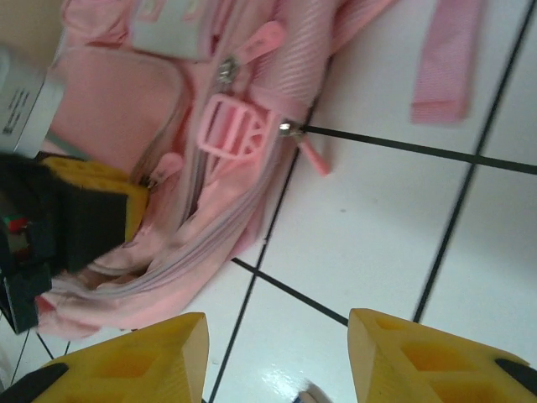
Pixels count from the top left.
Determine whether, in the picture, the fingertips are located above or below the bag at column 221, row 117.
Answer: The fingertips appear below the bag at column 221, row 117 in the picture.
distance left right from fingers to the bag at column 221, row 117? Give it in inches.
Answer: For the bag at column 221, row 117: 1.1in left.
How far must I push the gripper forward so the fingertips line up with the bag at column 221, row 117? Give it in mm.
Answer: 121mm ahead.
